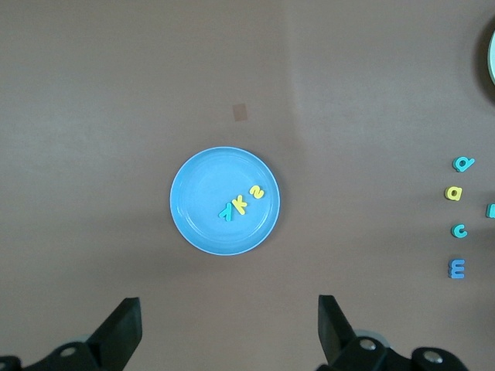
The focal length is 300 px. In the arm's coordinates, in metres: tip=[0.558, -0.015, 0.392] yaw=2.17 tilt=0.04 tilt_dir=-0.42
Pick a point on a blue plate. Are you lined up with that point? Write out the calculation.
Blue plate: at (201, 219)
Spot straight below the gripper: (252, 199)
Offset right in the image ≈ -0.096 m
Offset up in the image ≈ -0.038 m
Image right, in the arm's axes = (cos(yaw), sin(yaw)) = (cos(2.17), sin(2.17)) = (-0.564, 0.826)
Image up, in the arm's axes = (-sin(yaw), cos(yaw)) = (-0.826, -0.564)
Move = offset right × image right + offset up × image up = -0.096 × (-0.564, 0.826) + (-0.038) × (-0.826, -0.564) = (0.086, -0.058) m
New position = tip + move = (0.558, -0.015) + (0.086, -0.058) = (0.644, -0.073) m
Length of the move = √(0.086² + (-0.058)²) = 0.104 m
Lined up (within 0.02 m)? 0.104 ≥ 0.02, so no
